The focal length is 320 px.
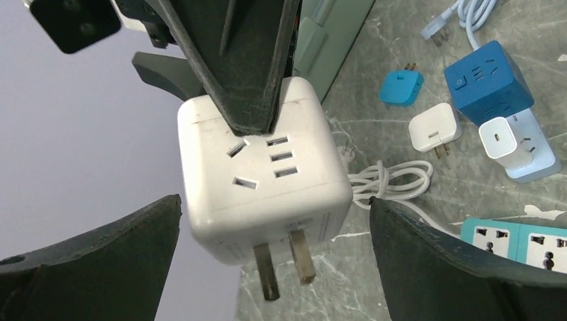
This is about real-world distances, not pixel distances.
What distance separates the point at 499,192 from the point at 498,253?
3.10 inches

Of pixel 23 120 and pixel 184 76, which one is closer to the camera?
pixel 184 76

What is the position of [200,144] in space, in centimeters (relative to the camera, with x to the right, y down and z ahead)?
(-2.9, -0.6, 11.5)

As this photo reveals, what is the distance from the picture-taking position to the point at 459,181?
404 millimetres

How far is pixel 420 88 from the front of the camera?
0.50 meters

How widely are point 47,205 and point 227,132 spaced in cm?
59.1

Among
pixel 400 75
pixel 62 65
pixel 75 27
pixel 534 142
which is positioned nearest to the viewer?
pixel 75 27

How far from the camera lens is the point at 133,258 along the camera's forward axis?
0.10 meters

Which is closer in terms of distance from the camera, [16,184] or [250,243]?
[250,243]

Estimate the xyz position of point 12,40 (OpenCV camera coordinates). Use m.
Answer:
(-0.488, -0.217, 0.585)

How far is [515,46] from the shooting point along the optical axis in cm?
40.2

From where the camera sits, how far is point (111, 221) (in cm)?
60.9

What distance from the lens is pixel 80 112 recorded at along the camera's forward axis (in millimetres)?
623

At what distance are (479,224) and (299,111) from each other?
315 mm

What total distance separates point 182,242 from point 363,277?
1.295 ft

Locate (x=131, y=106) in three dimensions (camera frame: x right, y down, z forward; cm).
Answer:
(-32.2, -11.4, 68.6)

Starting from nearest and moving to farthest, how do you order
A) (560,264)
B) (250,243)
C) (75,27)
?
(250,243)
(75,27)
(560,264)

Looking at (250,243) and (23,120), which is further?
(23,120)

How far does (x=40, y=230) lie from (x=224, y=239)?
58.8 centimetres

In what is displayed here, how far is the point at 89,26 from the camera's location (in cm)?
20.2

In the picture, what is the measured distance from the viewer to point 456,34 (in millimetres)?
477

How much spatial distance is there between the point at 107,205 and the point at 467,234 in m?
0.60

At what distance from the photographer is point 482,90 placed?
1.081ft
